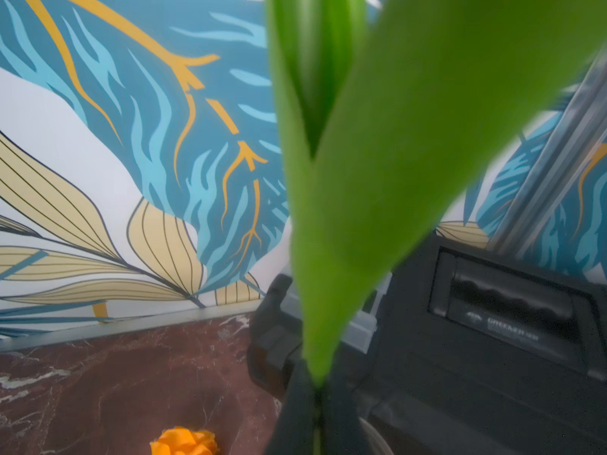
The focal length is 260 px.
Pick the farther one: the point at x=207, y=149 or the point at x=557, y=418.
The point at x=207, y=149
How much distance lies between the point at x=287, y=302 and the point at x=579, y=329, point to point in meters?
0.236 m
How far away from the viewer does the point at x=555, y=437 sit in meters?
0.151 m
Which is at a greater distance from the camera, the point at x=73, y=89 or the point at x=95, y=374?
The point at x=95, y=374
In this image, is the point at x=579, y=329 over 0.09 m away from the camera? (Y/N)
Y
Tell me the distance from the camera to the point at x=287, y=302. (in meters)
0.227 m
Quick check: how far is the point at x=207, y=149 from the point at x=73, y=89 in meters?
0.120 m
